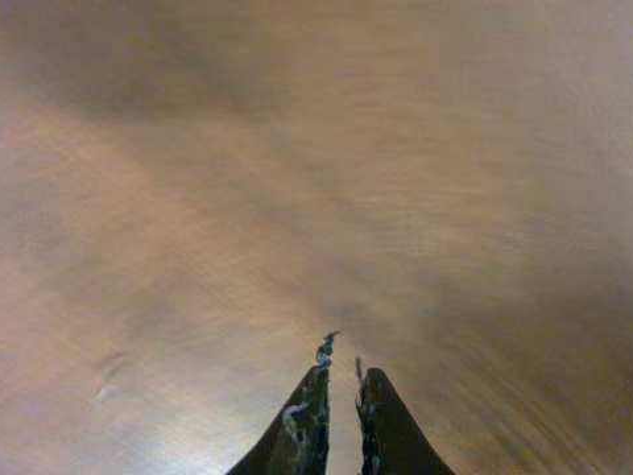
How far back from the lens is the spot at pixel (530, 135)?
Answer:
21.0 centimeters
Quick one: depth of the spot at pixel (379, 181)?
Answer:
18.4 centimeters
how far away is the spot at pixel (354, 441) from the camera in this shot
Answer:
18.8 centimeters
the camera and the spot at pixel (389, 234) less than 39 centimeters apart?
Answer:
yes
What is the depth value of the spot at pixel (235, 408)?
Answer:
17.1 centimeters
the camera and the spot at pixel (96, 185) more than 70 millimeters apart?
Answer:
yes
